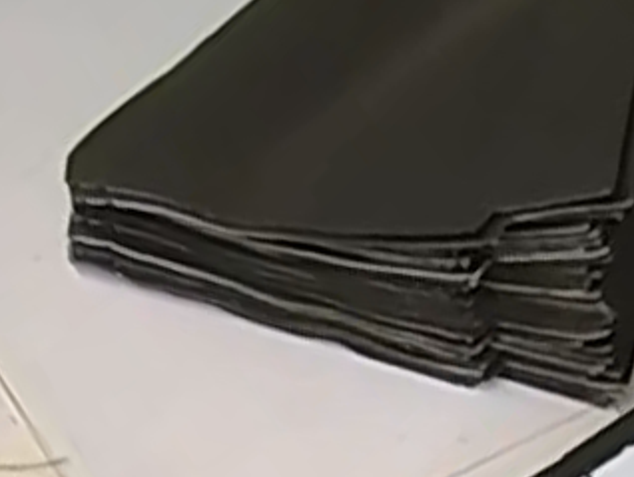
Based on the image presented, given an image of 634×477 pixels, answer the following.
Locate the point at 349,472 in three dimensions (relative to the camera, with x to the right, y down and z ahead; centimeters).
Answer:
(1.0, 7.0, 38.9)

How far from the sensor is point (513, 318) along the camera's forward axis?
0.412 m

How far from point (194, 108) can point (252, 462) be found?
16.0 centimetres

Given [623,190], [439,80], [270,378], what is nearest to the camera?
[623,190]

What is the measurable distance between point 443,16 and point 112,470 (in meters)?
0.222

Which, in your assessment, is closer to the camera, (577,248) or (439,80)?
(577,248)

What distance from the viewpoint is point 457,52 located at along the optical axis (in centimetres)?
47.9

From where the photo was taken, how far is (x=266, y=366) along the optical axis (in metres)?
0.425

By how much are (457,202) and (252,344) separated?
0.272 ft

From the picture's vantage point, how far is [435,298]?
415 millimetres

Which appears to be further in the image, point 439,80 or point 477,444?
point 439,80

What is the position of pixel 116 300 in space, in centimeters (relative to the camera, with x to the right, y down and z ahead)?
(-7.0, 2.2, 45.0)

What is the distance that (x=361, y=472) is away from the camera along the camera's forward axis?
389mm

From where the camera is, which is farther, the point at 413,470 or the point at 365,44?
the point at 365,44

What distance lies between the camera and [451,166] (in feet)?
1.447

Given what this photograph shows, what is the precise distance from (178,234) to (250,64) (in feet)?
0.335

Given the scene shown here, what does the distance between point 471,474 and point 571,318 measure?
5.7cm

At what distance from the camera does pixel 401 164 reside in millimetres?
445

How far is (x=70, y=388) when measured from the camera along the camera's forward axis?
1.361 ft

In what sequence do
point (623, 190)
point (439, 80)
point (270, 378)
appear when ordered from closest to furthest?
1. point (623, 190)
2. point (270, 378)
3. point (439, 80)

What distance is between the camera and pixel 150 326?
17.31 inches

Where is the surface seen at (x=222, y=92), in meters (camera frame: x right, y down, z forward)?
(-0.037, -0.056, 0.500)
